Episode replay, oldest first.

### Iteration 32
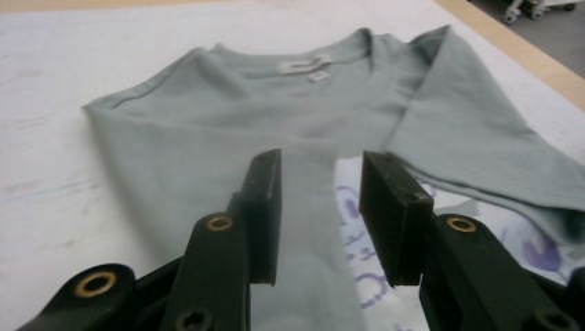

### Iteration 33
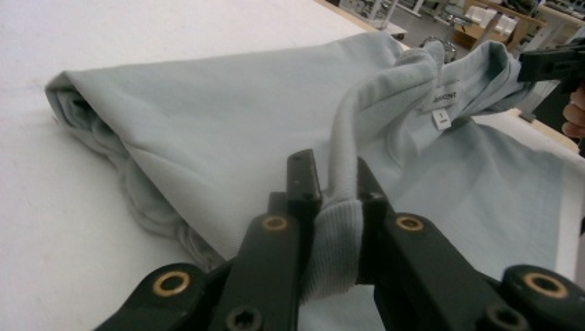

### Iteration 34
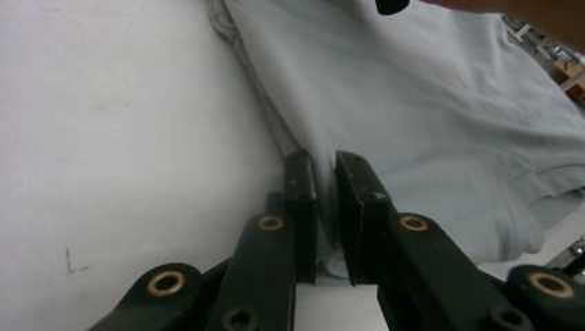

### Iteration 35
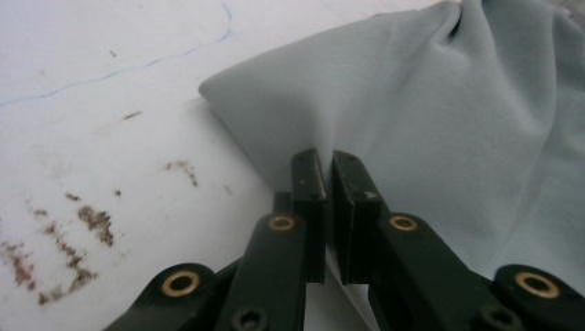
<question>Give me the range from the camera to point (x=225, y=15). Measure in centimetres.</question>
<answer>18.0 cm</answer>
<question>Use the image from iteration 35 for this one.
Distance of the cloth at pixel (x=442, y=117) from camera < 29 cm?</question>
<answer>Yes</answer>
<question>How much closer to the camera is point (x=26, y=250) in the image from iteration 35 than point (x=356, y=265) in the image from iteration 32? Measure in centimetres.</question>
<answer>7.7 cm</answer>
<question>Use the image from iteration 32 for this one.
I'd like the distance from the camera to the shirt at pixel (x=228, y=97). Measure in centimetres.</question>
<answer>23.7 cm</answer>
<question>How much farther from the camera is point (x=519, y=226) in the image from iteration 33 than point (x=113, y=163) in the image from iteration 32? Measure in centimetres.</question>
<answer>2.9 cm</answer>
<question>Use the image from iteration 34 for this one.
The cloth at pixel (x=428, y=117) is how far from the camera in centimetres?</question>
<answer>19.0 cm</answer>
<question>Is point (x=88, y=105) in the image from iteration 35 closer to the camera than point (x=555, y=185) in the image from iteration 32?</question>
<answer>Yes</answer>
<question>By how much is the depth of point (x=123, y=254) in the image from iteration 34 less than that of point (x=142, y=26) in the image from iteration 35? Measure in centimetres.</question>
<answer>7.3 cm</answer>
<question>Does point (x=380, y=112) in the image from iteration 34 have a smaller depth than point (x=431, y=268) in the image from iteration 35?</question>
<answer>No</answer>
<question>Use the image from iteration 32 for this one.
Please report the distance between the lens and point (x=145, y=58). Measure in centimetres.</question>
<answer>25.1 cm</answer>
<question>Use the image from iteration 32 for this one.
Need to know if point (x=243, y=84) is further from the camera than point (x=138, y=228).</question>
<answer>Yes</answer>
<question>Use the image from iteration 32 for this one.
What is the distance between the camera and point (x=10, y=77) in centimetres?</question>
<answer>21.5 cm</answer>
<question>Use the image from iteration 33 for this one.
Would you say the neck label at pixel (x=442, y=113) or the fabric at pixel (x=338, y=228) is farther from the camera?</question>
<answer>The neck label</answer>
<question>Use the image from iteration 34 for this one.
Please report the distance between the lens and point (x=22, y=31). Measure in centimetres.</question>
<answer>10.8 cm</answer>
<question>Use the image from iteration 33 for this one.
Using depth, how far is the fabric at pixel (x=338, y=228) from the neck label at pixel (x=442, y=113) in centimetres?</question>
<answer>16.7 cm</answer>
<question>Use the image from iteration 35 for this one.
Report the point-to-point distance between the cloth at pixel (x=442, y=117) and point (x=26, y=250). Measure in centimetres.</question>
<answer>15.8 cm</answer>
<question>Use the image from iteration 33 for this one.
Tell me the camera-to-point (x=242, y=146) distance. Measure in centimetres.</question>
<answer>17.3 cm</answer>
